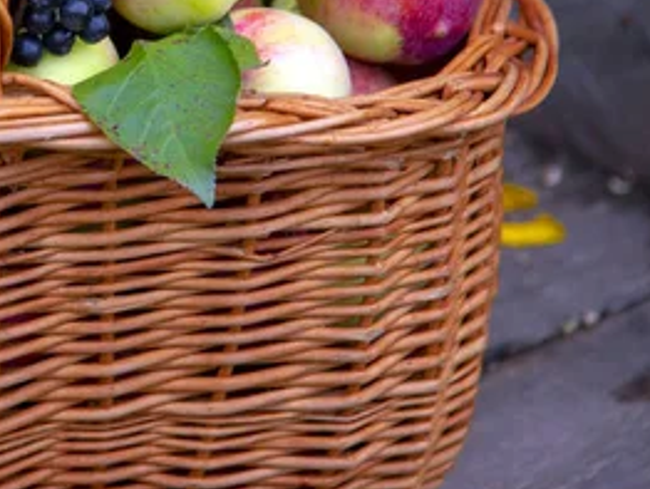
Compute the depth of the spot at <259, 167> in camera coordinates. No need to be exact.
About 99 centimetres from the camera.
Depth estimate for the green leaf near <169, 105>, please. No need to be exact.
It's roughly 96 centimetres from the lens.
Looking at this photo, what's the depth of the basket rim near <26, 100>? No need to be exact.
Close to 96 centimetres.
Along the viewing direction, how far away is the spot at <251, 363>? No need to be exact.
Around 104 centimetres.
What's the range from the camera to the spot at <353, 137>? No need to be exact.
Its depth is about 97 centimetres.
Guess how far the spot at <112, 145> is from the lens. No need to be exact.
Approximately 96 centimetres.
